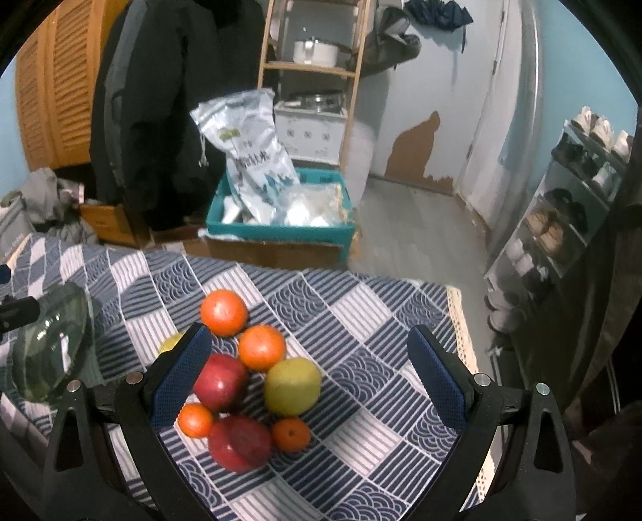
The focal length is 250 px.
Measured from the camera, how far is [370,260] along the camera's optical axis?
3.403ft

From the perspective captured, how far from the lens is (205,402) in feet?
0.753

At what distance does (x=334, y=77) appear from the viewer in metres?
0.791

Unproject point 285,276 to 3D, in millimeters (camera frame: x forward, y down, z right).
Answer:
(400, 28, -41)

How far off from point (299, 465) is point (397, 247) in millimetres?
1039

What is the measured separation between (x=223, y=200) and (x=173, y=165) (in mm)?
199

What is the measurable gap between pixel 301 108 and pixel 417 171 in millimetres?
1144

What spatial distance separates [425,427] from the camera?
25.2cm

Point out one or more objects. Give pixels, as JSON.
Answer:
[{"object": "yellow-green fruit", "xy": [171, 343]}]

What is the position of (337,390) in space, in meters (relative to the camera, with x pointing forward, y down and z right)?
(0.299, 0.177, 0.037)

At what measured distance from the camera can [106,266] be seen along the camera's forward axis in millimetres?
359

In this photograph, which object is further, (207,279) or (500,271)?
(500,271)

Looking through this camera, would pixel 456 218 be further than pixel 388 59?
Yes

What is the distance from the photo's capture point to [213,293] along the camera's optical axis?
0.324 meters

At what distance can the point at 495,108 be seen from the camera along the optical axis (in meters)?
1.040

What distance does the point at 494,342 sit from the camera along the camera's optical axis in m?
0.770

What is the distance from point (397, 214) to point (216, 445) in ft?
4.467

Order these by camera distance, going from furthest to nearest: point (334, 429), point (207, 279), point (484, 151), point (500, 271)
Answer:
point (484, 151) > point (500, 271) > point (207, 279) > point (334, 429)
